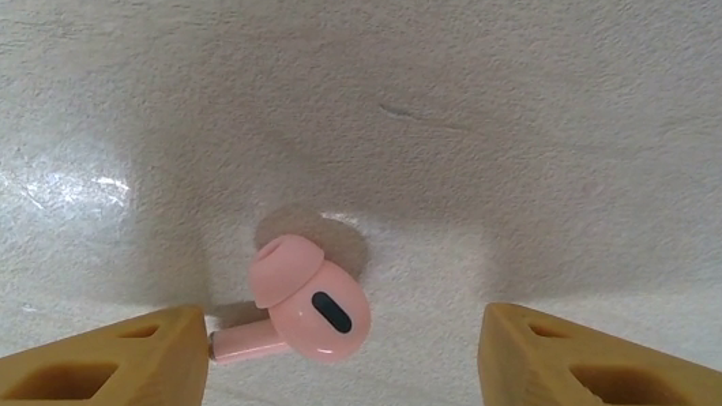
(1) How far sideways, vertically and forward or back is the pink earbud located at (x=318, y=307) from the tool tip? (Unit: centimeters)
Solution: 0.4cm left, 1.0cm up, 0.4cm back
